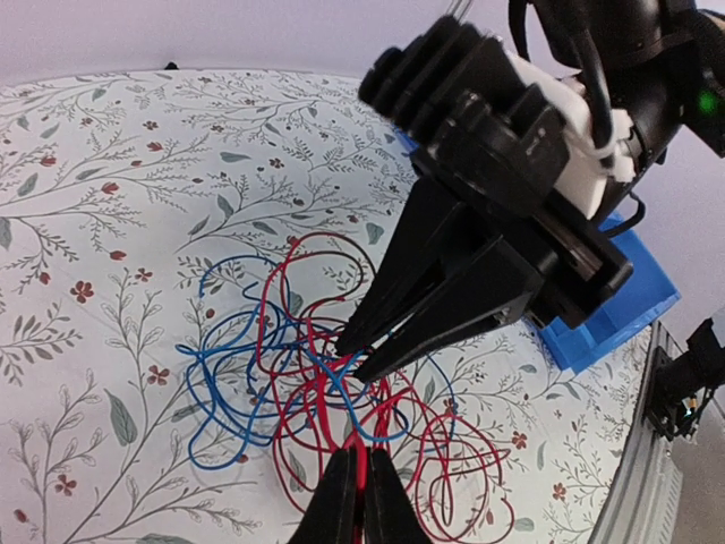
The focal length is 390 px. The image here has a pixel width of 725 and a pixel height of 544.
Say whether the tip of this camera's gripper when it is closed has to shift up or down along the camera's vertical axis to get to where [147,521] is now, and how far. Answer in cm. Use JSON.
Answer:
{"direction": "down", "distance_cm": 7.9}

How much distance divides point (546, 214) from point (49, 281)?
28.5 cm

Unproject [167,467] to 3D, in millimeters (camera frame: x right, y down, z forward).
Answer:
(-103, 108, 171)

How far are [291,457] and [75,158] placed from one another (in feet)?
1.005

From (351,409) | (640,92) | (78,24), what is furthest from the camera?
(78,24)

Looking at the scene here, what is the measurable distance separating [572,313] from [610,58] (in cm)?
10.5

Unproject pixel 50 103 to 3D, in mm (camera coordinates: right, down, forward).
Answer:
(-333, -176, 299)

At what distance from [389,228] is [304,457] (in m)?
0.247

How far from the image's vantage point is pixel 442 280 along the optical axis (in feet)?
0.499

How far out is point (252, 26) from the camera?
0.492 metres

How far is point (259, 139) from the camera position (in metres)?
0.402

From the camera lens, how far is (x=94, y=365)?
0.186 m

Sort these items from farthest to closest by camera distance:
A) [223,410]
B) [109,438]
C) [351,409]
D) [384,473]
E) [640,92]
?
[351,409] → [223,410] → [109,438] → [640,92] → [384,473]

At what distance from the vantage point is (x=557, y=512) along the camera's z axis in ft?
0.805

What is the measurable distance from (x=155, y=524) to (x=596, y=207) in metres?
0.250

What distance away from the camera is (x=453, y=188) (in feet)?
0.454

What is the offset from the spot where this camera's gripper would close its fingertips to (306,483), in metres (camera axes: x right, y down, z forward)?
(-0.031, 0.074, 0.105)

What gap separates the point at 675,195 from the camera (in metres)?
0.524

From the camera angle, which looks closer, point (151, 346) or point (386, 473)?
point (386, 473)

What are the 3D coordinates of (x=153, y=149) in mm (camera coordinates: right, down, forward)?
(-196, -112, 321)

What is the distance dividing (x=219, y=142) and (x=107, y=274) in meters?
0.199

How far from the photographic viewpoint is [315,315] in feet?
0.928

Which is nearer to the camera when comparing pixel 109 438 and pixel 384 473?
pixel 384 473

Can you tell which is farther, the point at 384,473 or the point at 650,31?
the point at 650,31

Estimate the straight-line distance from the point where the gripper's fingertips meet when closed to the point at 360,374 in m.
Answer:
0.058

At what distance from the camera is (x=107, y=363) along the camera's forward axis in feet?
0.626

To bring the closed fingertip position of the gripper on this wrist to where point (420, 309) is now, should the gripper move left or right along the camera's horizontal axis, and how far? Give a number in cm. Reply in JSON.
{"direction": "right", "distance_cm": 2.2}
